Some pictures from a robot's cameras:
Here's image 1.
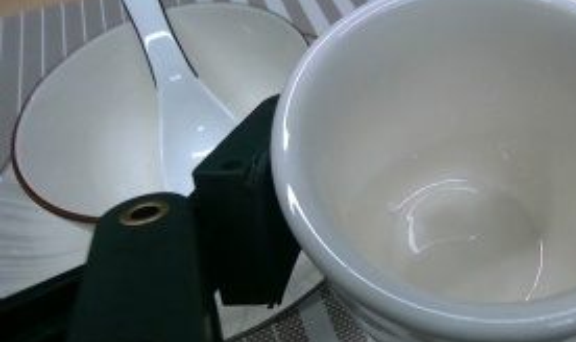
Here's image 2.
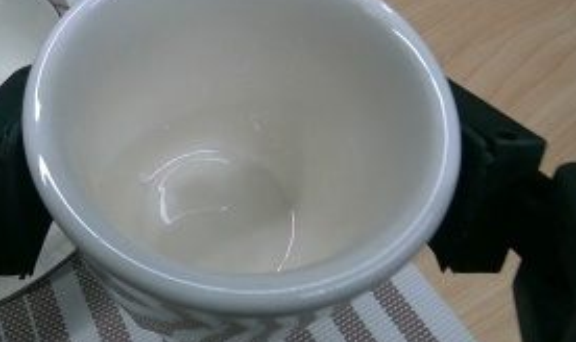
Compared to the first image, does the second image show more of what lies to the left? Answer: no
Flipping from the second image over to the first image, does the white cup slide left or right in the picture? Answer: right
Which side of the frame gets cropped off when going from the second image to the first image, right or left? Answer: right
